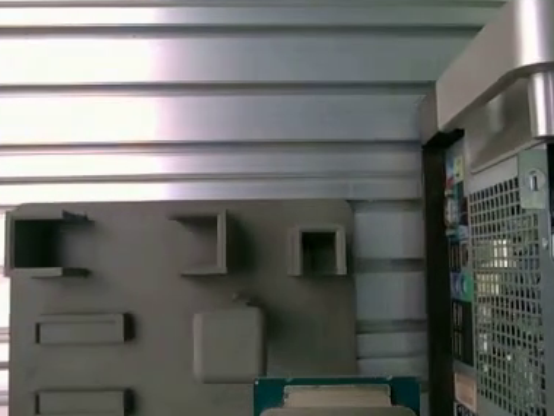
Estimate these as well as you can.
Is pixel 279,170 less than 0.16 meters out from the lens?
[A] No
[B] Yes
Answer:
[A]
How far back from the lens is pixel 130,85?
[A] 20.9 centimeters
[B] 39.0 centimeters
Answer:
[B]
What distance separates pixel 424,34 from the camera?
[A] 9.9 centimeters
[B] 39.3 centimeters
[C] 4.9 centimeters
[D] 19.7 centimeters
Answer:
[B]
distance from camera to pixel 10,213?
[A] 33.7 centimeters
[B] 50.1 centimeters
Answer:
[A]
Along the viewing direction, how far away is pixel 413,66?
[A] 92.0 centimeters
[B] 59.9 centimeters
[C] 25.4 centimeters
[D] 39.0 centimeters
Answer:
[D]
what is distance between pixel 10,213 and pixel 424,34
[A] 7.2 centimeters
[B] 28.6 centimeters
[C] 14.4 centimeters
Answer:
[B]
